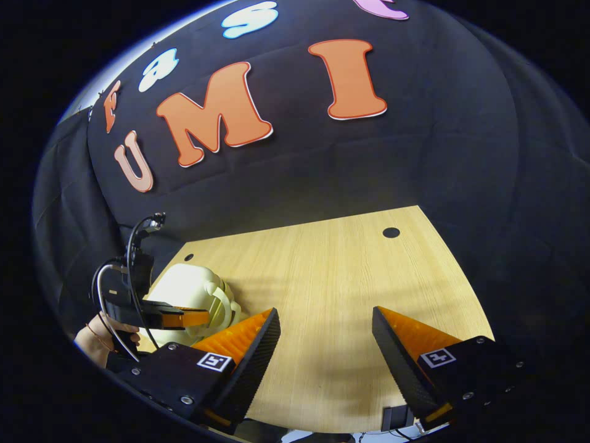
What's the straight distance from point [372, 148] over to point [299, 104]?
[1] 40.5 centimeters
[2] 26.0 centimeters
-> 2
What's the straight distance from the table seen at [325, 277] over to point [447, 146]?
[1] 61.3 centimeters
[2] 40.1 centimeters
-> 1
What's the straight distance from point [454, 246] over to point [357, 186]?
[1] 83.3 centimeters
[2] 130.3 centimeters
[3] 203.7 centimeters
[4] 53.3 centimeters
-> 4
What's the straight distance from point [170, 224] over to point [270, 297]?
[1] 133.9 centimeters
[2] 69.3 centimeters
[3] 258.7 centimeters
-> 2
